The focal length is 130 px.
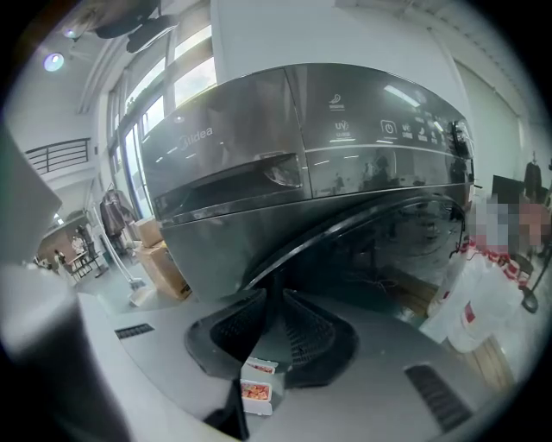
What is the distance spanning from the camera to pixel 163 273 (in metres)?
0.751

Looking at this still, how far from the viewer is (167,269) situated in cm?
77.8

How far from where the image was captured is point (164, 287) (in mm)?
854
